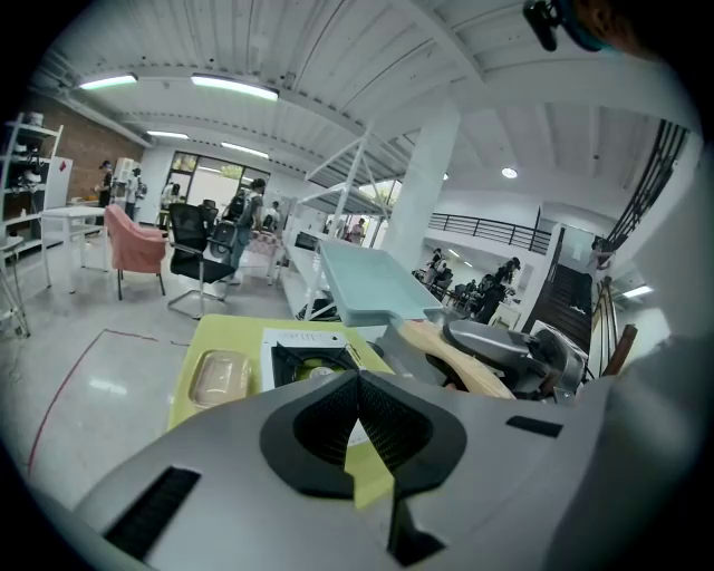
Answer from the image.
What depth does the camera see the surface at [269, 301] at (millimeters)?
2053 mm.

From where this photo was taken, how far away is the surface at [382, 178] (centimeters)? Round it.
169 cm.

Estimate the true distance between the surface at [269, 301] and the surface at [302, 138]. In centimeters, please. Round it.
338 cm.

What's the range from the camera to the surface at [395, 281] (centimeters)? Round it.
33 cm.

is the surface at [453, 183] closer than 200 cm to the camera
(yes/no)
No.

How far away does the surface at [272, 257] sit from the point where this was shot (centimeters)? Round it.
248 cm.

